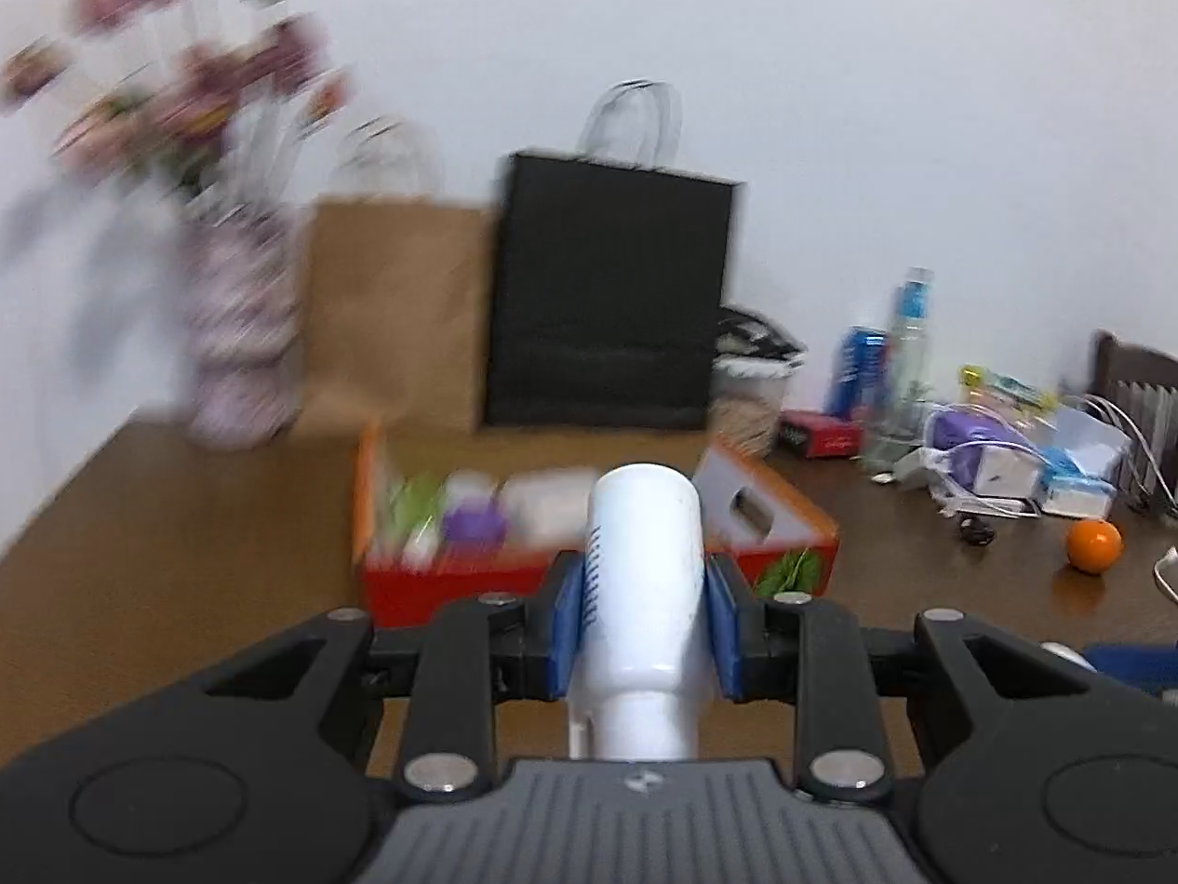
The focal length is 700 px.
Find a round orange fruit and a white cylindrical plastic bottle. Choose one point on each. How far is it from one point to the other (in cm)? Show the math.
Round orange fruit: at (1092, 546), depth ≈ 60.3 cm
White cylindrical plastic bottle: at (646, 579), depth ≈ 13.2 cm
Gap in the image plane ≈ 47.7 cm
Depth gap = 60.3 - 13.2 = 47.1 cm
Total distance = √(gap in the image plane² + depth gap²) = √(47.7² + 47.1²) = 67.0 cm
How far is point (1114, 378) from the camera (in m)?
1.039
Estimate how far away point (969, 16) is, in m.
0.873
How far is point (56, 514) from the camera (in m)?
0.421
